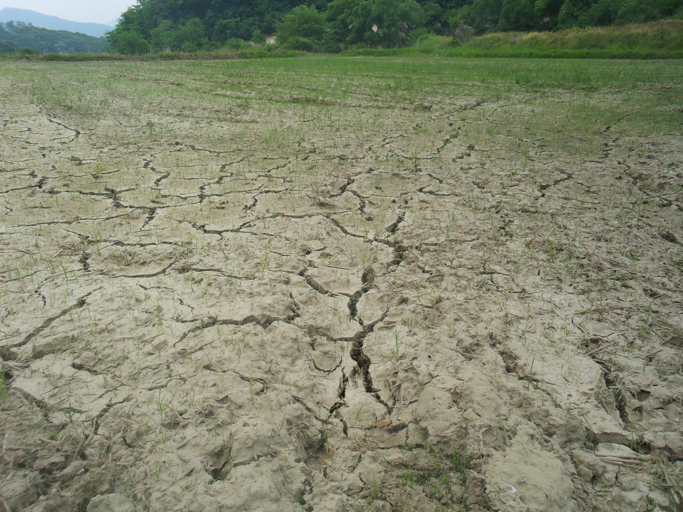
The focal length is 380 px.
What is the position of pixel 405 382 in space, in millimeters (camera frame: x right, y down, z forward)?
(267, 531, 1600)

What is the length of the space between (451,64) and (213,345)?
1393 cm

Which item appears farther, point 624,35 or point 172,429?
point 624,35

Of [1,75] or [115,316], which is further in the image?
[1,75]

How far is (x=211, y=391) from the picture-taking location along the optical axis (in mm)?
1492

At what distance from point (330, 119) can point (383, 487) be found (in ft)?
17.2

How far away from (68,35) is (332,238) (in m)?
86.3

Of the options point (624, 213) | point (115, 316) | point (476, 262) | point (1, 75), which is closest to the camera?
point (115, 316)

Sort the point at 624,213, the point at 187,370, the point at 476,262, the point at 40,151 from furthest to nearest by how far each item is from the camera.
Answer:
the point at 40,151 > the point at 624,213 > the point at 476,262 > the point at 187,370

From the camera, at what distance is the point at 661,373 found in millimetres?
1536

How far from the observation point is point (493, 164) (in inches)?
155

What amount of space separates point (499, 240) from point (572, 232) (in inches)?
20.8

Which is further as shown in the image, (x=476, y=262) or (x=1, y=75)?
(x=1, y=75)

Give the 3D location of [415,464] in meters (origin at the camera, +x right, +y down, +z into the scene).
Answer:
(0.25, 0.70, 1.28)

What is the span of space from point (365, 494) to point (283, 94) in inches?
303

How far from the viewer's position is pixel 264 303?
201 centimetres

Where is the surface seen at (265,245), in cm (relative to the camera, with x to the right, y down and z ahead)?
(-51, -7, 258)

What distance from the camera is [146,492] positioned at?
1139 mm

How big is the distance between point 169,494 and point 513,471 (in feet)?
3.49

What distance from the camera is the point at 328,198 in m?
3.31

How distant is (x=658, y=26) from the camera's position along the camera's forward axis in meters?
15.4

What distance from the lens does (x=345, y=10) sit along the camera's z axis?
35.5 meters

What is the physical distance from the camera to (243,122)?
5.60 metres
